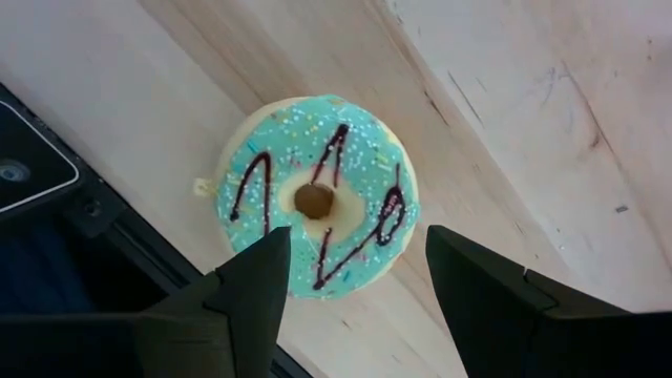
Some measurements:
From the camera's viewpoint, the closer of the wooden table located at (546, 116) and the spot at (340, 323) is the wooden table located at (546, 116).
The distance from the camera to the turquoise-iced doughnut located at (318, 193) is 5 inches.
Of the spot at (527, 98) and the spot at (308, 114), the shallower in depth is the spot at (308, 114).
The camera sees the spot at (227, 18) at a depth of 5 inches.
From the viewpoint of this photo, the spot at (534, 275) is 3 inches away.
